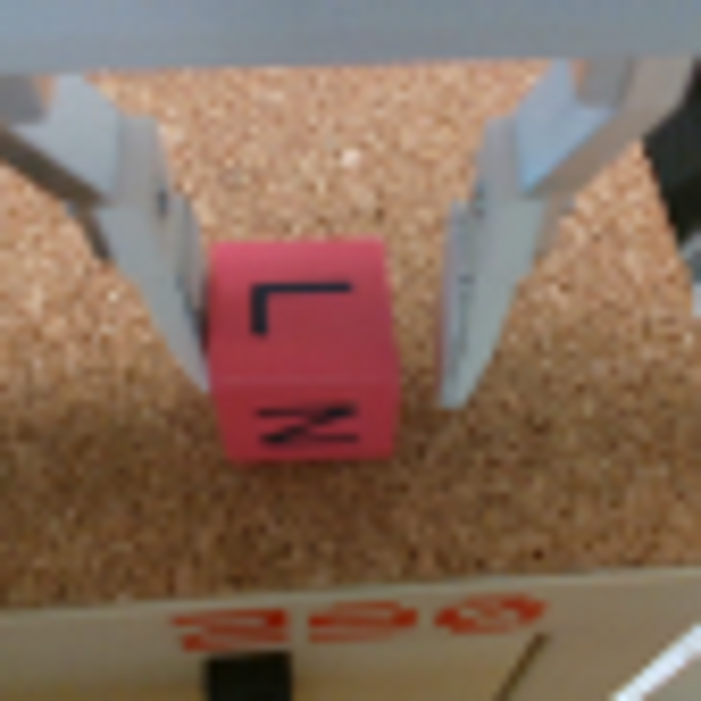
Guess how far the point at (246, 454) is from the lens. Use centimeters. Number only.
18
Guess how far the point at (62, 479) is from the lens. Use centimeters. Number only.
18
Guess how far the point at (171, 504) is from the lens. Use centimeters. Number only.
18
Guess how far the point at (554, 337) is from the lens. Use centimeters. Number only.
21
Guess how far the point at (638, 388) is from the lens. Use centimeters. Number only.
20
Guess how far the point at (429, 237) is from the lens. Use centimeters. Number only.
22
